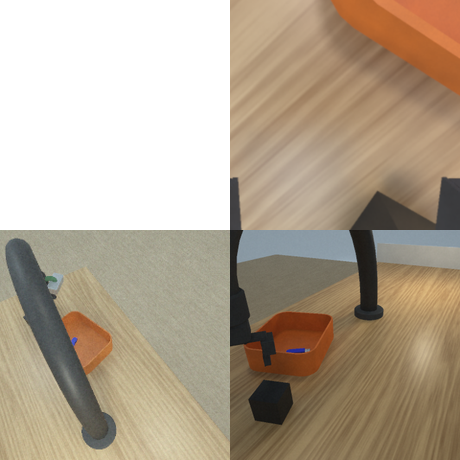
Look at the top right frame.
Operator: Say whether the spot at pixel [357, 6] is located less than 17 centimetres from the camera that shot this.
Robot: Yes.
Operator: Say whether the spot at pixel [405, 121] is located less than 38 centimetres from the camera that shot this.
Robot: Yes.
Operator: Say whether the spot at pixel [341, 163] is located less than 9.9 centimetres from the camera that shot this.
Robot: No.
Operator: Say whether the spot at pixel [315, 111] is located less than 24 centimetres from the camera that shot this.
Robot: Yes.
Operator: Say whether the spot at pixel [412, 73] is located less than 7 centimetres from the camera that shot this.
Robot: No.
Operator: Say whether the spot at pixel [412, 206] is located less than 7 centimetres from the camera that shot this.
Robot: No.
